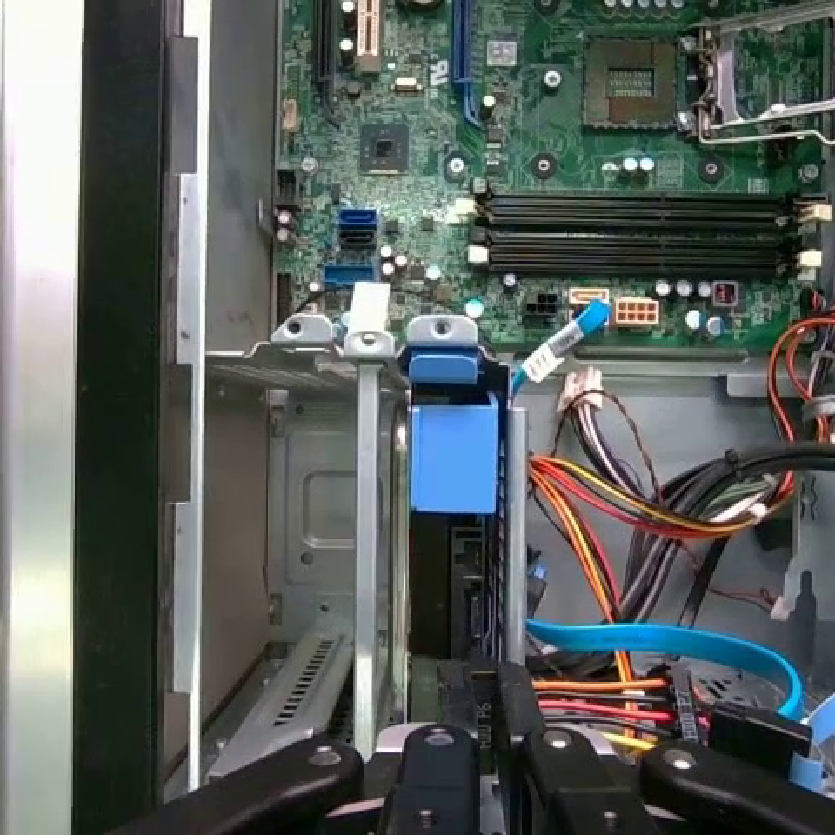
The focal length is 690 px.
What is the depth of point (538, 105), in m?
0.308
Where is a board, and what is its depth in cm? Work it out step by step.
Pixel: (334, 166)
Endpoints: (280, 174), (821, 174)
Span in pixels = 821 - 280 = 541 px
True span ≈ 24.0 cm
Distance = focal length × true span / span in pixels = 690 × 24.0 / 541 = 30.6 cm
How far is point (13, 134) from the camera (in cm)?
32.9
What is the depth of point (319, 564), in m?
0.323
